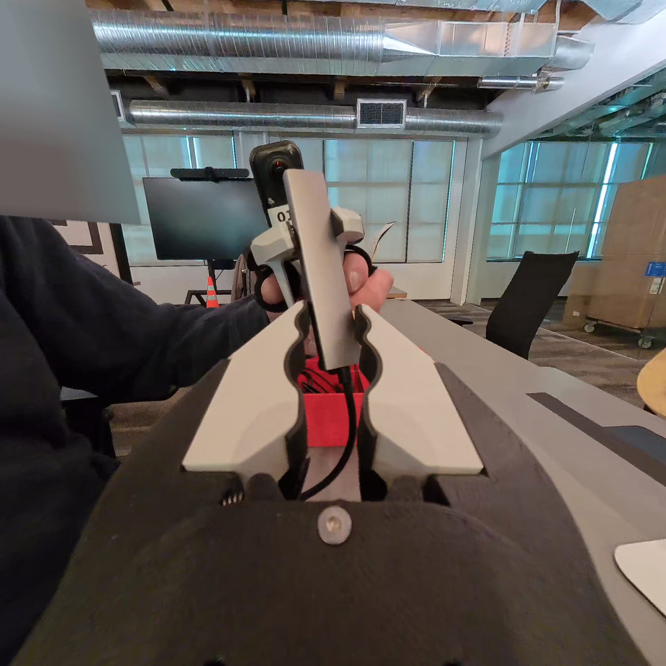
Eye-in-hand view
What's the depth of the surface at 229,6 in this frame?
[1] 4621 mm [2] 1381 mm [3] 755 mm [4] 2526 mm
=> [4] 2526 mm
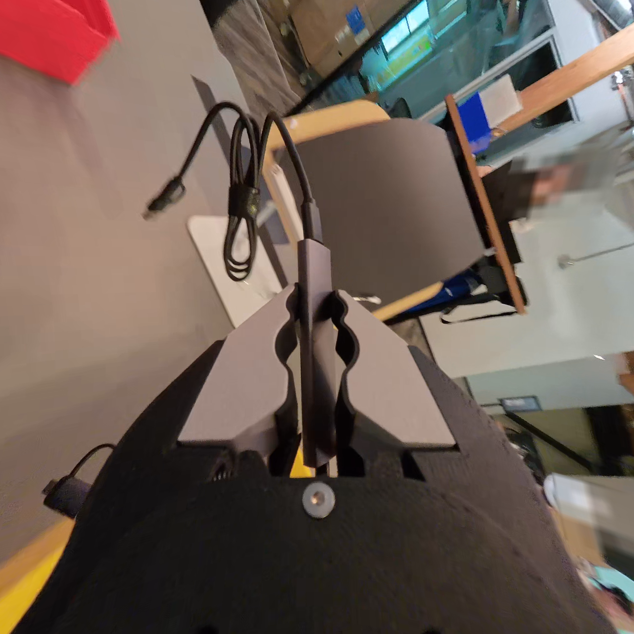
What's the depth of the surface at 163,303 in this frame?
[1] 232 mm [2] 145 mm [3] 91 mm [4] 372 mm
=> [4] 372 mm
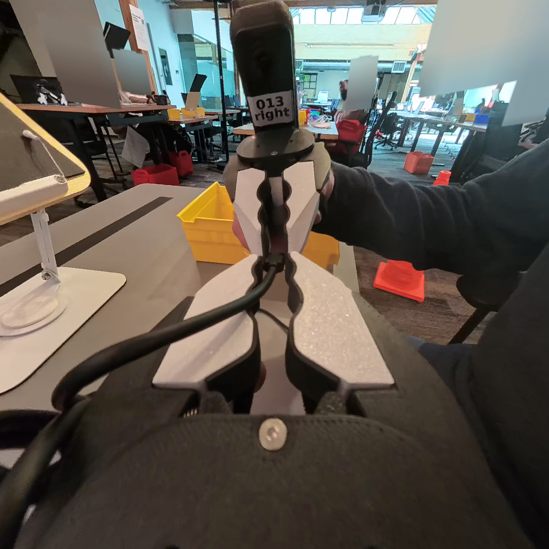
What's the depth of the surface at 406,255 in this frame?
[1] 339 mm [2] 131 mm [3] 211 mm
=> [1] 339 mm
